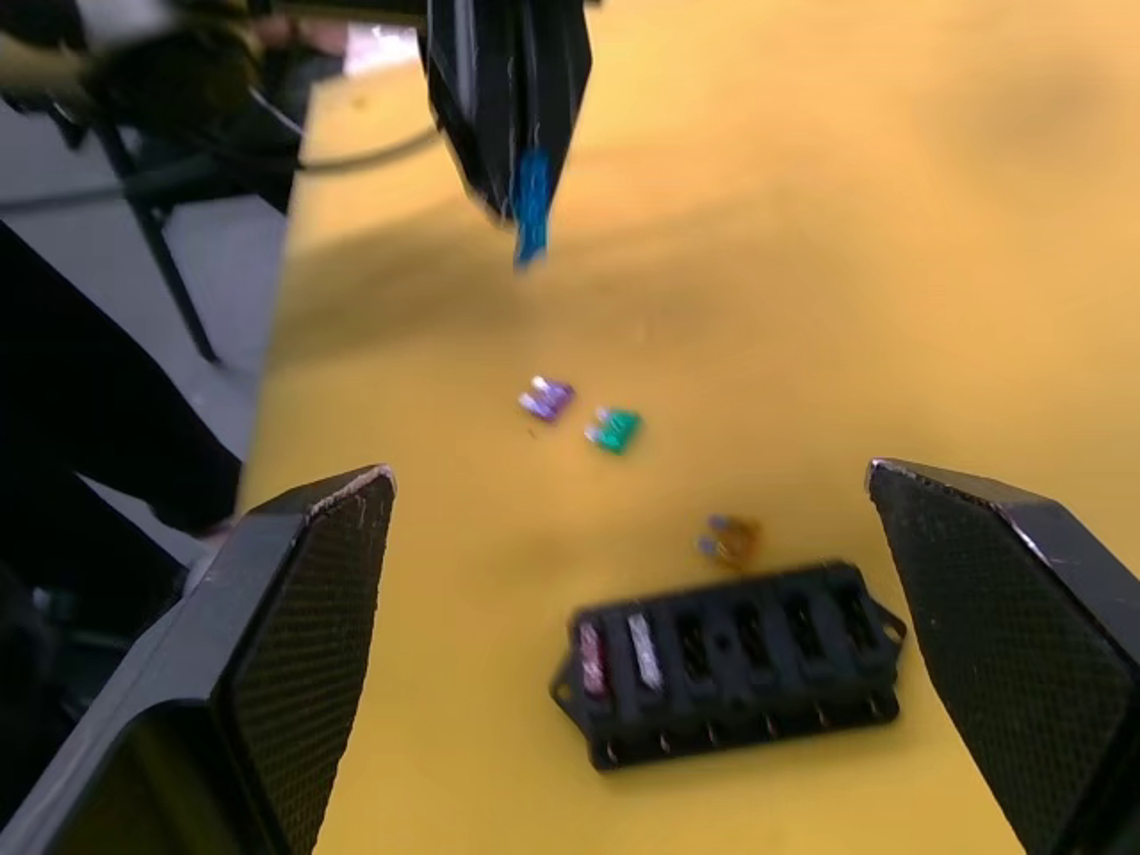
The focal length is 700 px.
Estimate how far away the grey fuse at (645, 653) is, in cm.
19.7
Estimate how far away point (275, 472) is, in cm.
29.8
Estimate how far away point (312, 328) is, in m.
0.344
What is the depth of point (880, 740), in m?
0.197
